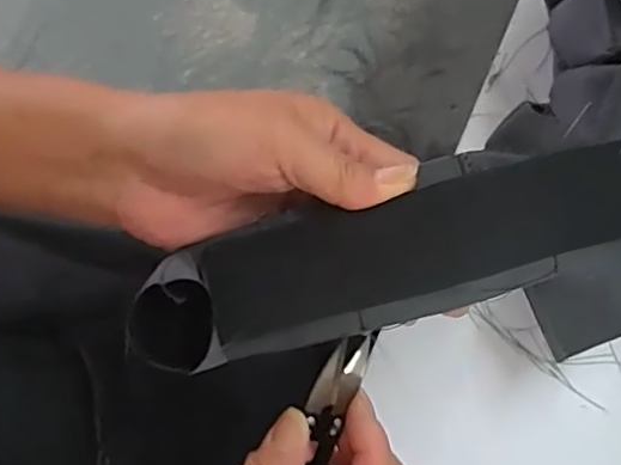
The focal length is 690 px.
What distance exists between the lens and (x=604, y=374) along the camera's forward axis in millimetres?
372

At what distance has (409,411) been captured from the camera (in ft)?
1.284

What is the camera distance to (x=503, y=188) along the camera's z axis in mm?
236

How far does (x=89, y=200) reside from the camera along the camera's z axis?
0.267 metres

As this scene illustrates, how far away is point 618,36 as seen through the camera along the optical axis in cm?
30.3

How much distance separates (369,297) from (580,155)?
9.5 cm

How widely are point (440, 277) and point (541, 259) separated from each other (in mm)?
41

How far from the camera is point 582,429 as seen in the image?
36.8 centimetres

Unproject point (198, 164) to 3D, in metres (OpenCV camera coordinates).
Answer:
(-0.037, -0.023, 0.242)

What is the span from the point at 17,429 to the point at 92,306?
0.077 m

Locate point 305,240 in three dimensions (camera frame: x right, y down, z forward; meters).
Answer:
(0.000, 0.003, 0.255)

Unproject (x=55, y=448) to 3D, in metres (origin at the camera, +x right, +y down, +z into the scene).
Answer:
(-0.123, 0.108, 0.356)

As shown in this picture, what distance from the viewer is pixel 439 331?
39.2 cm

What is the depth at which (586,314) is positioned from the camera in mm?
327

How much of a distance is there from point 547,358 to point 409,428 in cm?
8.9

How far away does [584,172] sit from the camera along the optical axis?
0.245m
